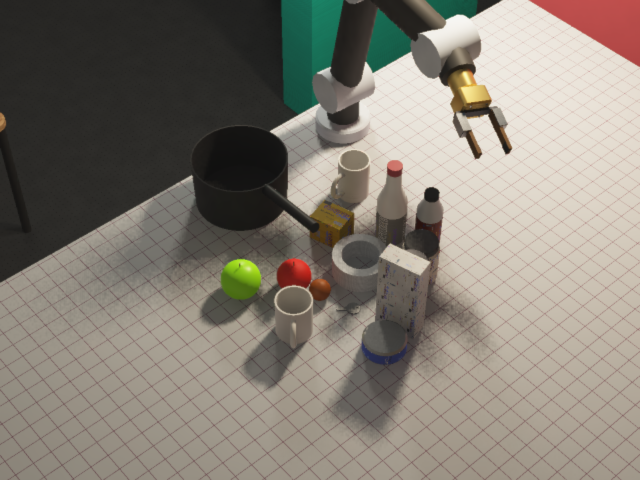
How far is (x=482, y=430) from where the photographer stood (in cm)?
202.4

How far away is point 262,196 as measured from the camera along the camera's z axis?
7.523 ft

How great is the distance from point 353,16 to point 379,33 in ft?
5.52

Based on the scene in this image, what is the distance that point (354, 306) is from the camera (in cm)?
221.1

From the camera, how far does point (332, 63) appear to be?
7.921ft

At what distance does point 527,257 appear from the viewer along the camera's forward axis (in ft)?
7.56

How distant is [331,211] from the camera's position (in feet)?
7.55

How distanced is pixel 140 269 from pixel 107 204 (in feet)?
4.83

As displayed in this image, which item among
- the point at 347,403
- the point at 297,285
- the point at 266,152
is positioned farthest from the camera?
the point at 266,152

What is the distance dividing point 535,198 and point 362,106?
1.451 feet

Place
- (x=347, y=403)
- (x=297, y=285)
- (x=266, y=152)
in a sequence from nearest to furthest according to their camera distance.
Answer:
1. (x=347, y=403)
2. (x=297, y=285)
3. (x=266, y=152)

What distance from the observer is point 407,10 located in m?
2.18

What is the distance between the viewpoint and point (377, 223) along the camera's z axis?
2.25 m

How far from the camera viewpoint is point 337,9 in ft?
12.11

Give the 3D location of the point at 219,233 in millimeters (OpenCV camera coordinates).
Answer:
(-206, -13, 2345)

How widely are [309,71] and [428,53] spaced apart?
1.64 metres

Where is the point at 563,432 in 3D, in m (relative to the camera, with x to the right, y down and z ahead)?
(0.430, 0.340, 2.022)

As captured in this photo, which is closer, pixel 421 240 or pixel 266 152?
pixel 421 240

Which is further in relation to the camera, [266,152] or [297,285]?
[266,152]

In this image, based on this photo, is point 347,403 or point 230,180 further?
point 230,180

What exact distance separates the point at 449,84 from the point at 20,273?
3.018 ft

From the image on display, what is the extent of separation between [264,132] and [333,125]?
19.5cm

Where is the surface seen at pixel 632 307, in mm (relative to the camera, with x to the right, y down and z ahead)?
(605, 131, 2217)
